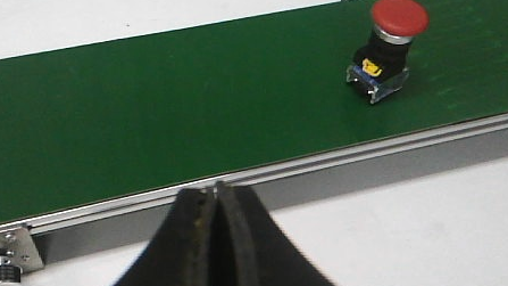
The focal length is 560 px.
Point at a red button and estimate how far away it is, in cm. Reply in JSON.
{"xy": [401, 17], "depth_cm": 37.2}
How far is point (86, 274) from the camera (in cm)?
41.1
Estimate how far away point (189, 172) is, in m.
0.387
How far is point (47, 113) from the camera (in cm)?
41.8
